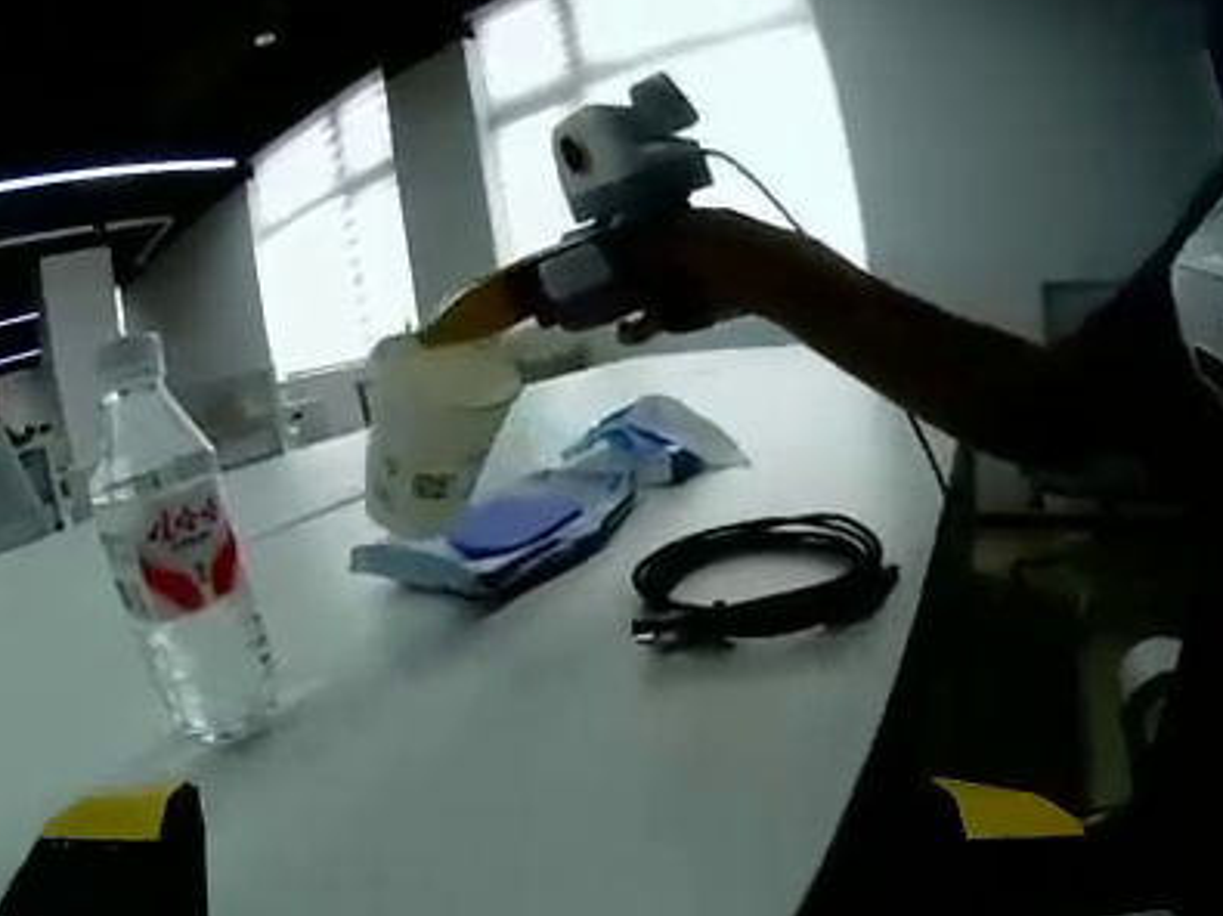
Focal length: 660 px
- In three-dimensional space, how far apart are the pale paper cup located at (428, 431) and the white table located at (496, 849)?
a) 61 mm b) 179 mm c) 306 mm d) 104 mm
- b
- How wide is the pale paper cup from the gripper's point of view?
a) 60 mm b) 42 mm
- a
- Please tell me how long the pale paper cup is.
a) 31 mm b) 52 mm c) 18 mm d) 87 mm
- d
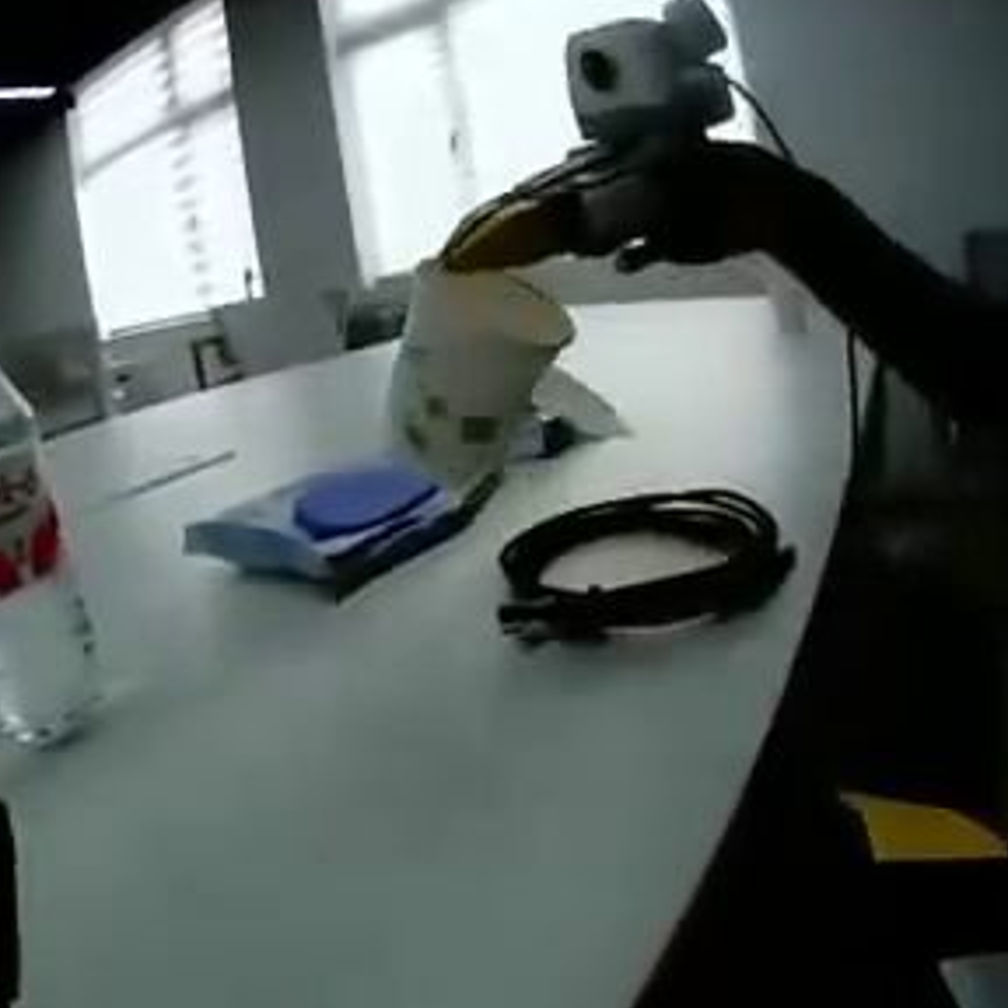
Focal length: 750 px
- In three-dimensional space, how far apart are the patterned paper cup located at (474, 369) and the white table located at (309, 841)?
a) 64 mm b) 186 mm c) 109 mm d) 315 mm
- b
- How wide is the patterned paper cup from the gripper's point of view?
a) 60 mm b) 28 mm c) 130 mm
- a
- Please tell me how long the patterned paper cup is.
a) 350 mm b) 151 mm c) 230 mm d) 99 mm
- d
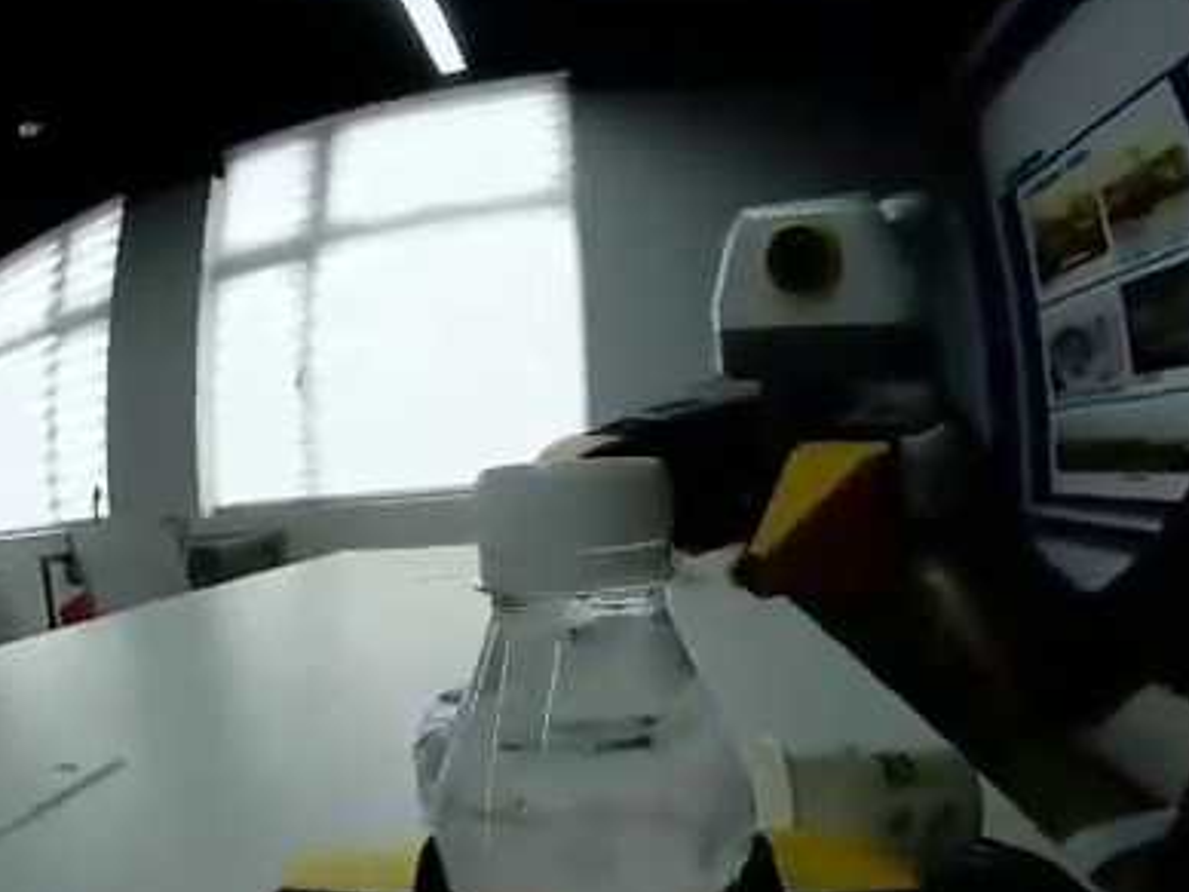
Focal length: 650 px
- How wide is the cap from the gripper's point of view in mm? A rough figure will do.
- 17 mm
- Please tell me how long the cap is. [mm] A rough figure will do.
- 27 mm
